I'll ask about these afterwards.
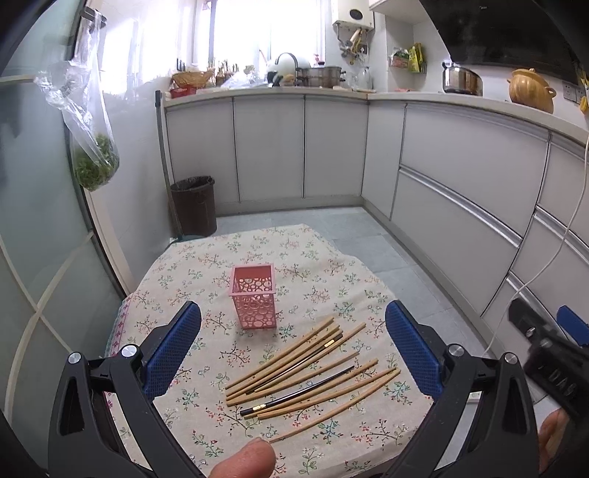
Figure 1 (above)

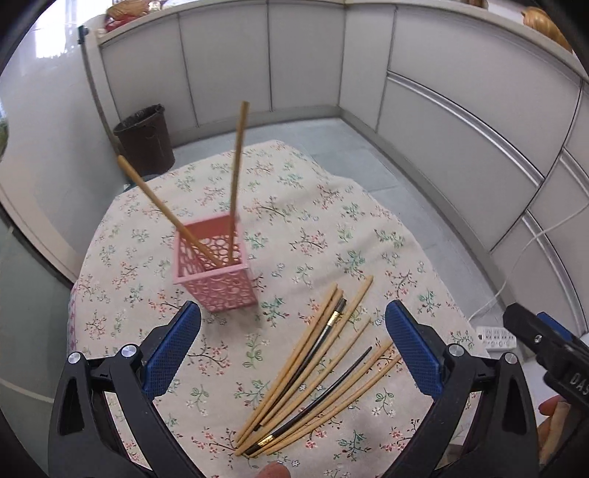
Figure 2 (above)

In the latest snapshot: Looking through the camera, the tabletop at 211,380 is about 0.220 meters away.
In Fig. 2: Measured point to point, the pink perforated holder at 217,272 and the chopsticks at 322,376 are 0.164 meters apart.
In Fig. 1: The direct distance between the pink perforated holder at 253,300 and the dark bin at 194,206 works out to 0.873 meters.
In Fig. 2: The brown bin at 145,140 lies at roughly 0.724 meters from the camera.
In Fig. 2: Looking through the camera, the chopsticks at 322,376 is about 0.224 meters away.
